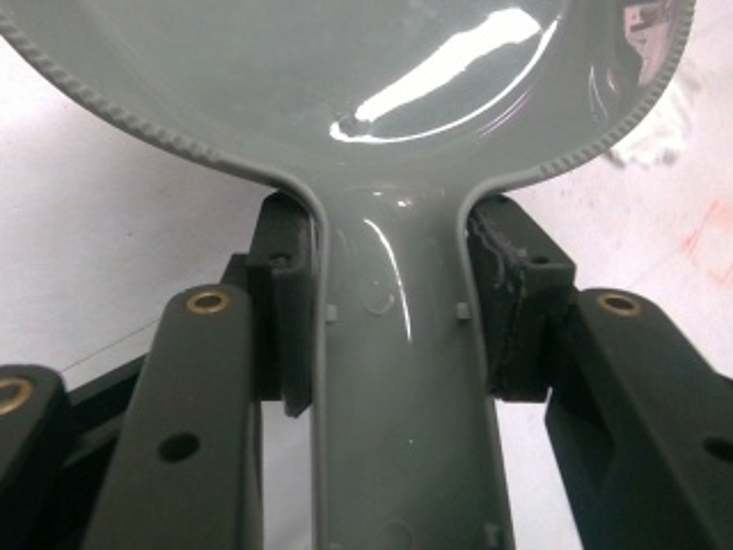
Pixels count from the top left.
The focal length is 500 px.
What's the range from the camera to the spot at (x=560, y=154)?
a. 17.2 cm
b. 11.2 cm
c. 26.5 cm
b. 11.2 cm
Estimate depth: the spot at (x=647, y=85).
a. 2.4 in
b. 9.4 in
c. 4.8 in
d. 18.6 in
c. 4.8 in
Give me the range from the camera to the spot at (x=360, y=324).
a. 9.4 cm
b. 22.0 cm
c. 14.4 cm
a. 9.4 cm
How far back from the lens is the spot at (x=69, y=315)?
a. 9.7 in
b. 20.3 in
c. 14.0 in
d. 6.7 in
d. 6.7 in
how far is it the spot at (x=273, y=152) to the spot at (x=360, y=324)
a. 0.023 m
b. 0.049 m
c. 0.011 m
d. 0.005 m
b. 0.049 m
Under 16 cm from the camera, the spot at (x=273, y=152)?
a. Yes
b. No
a. Yes
